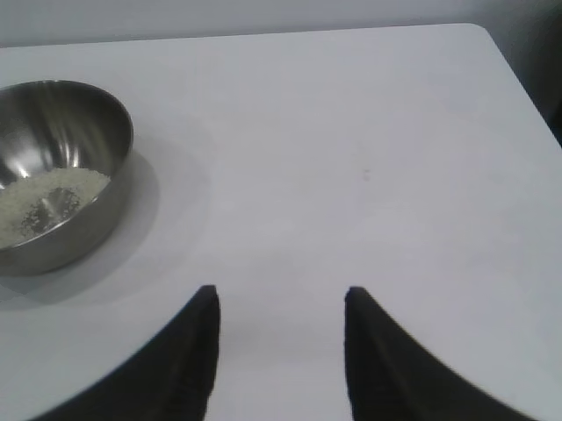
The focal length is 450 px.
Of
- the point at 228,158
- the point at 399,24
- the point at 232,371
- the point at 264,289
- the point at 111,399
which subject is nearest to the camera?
the point at 111,399

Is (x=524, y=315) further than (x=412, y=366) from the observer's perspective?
Yes

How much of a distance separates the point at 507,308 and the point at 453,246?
64 mm

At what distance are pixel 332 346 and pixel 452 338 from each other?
0.089 meters

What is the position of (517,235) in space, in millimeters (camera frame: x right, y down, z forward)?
(201, 30, 391)

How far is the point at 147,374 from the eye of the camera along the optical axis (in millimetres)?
79

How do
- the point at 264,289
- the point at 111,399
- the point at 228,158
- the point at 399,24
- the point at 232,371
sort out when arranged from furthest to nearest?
1. the point at 399,24
2. the point at 228,158
3. the point at 264,289
4. the point at 232,371
5. the point at 111,399

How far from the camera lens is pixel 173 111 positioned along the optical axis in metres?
0.546

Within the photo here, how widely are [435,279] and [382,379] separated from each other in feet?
0.997

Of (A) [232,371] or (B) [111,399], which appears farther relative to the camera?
(A) [232,371]

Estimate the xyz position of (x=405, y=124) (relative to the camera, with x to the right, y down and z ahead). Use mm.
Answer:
(134, -85, 499)

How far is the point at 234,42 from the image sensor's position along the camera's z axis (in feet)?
2.111

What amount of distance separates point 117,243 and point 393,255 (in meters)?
0.251

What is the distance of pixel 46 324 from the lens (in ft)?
1.213

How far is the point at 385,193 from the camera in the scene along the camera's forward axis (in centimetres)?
43.5

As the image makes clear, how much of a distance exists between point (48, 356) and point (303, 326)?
19.8 centimetres

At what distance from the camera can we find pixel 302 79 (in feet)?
1.874

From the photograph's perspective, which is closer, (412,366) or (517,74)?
(412,366)

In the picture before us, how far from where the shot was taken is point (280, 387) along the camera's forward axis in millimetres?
322

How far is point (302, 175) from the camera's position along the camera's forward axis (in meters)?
0.458

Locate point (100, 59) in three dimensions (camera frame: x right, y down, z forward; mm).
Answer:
(-259, -200, 641)

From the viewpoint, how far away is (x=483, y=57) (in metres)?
0.569

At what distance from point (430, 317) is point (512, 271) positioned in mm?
82
